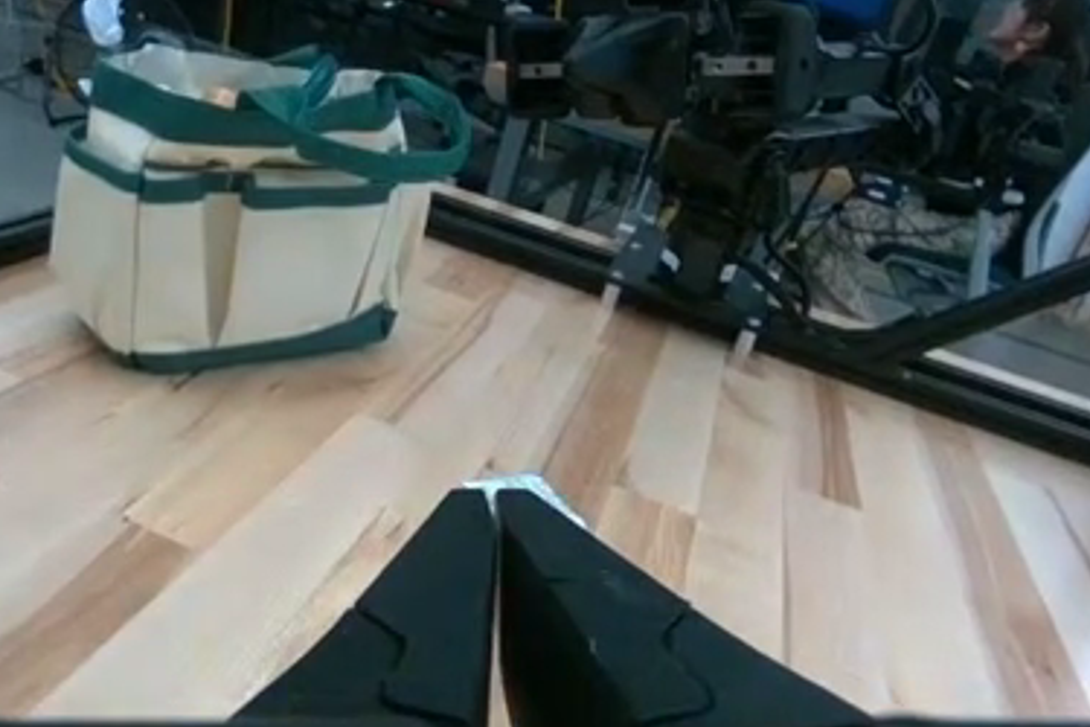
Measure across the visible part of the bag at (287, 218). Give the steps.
Physical size ≈ 19.2 cm
Edges: (60, 200), (422, 229)
Size in pixels = √((422 - 60)² + (229 - 200)²) = 363 px
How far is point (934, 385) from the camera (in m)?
0.76
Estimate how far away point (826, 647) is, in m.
0.41
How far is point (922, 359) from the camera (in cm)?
79.4
